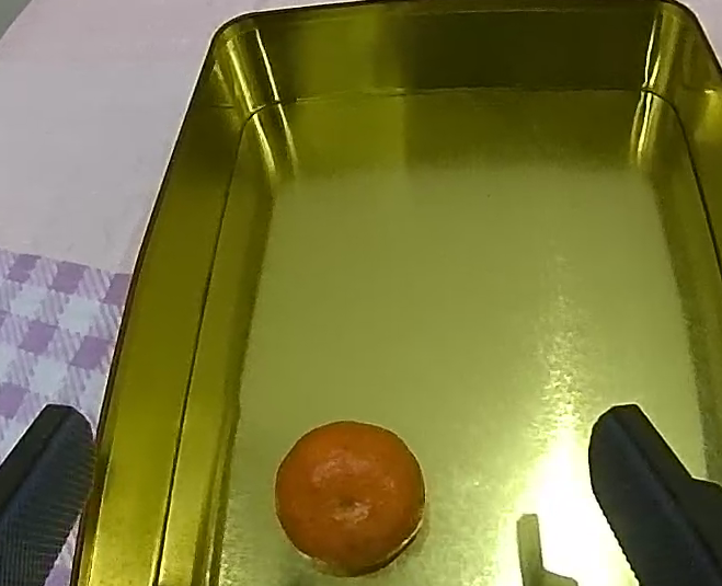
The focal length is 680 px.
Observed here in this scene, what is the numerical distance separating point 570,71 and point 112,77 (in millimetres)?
212

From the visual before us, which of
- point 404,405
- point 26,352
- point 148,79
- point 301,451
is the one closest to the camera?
point 301,451

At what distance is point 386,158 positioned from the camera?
247mm

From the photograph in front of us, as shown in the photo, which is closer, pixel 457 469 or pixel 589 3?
pixel 457 469

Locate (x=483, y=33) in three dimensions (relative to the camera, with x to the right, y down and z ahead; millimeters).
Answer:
(45, -94, 231)

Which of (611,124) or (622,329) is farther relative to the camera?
(611,124)

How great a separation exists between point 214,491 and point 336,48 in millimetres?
162

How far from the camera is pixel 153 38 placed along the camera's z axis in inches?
12.31

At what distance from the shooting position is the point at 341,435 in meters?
0.169

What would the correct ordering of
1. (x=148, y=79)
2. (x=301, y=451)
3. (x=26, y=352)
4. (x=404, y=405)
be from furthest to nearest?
1. (x=148, y=79)
2. (x=26, y=352)
3. (x=404, y=405)
4. (x=301, y=451)

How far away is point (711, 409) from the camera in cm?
18.3

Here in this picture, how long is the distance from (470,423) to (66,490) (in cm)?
12.6

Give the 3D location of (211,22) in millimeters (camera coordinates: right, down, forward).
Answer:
(-74, -134, 311)

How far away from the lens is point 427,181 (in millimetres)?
239

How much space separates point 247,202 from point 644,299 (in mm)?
144

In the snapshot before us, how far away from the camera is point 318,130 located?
0.258 m

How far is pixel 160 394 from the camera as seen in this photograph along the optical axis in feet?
0.620

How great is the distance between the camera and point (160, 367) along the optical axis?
189mm

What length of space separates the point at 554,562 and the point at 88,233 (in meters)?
0.205

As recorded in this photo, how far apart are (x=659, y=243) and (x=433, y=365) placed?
8.8 centimetres

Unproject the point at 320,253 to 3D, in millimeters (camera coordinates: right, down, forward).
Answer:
(-14, -13, 230)

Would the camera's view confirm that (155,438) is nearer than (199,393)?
Yes

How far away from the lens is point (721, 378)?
0.187 metres
